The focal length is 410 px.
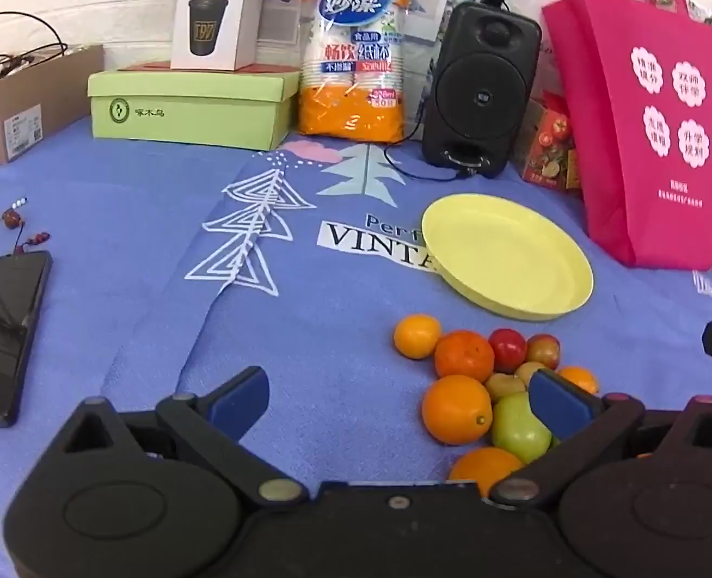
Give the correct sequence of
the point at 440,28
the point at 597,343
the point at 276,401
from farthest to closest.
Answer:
the point at 440,28
the point at 597,343
the point at 276,401

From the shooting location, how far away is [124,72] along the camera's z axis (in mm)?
420

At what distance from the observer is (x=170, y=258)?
0.310 m

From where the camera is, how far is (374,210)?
412 mm

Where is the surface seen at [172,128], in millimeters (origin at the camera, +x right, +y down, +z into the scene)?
(-240, -201, 455)

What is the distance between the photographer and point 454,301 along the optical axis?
13.06 inches

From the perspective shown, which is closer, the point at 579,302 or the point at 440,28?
the point at 579,302

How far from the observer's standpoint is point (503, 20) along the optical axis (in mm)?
396

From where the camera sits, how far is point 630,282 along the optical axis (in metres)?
0.400

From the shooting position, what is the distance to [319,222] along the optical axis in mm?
375

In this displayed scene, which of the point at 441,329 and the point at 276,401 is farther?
the point at 441,329

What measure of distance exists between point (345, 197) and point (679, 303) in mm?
422

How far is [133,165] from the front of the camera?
411 millimetres

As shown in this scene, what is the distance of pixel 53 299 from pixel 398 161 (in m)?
0.430

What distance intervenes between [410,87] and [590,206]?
12.87 inches

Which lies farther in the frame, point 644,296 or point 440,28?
point 440,28

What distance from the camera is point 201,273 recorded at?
0.991ft

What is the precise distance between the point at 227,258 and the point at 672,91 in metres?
0.630

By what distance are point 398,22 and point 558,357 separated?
47.4cm

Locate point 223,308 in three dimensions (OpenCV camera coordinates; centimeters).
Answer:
(-9.5, 1.4, 28.0)

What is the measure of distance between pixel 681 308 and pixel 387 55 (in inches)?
19.69

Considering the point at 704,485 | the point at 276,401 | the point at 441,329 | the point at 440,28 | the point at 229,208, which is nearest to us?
the point at 704,485

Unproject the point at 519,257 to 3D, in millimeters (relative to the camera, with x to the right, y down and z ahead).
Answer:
(168, -32, 396)
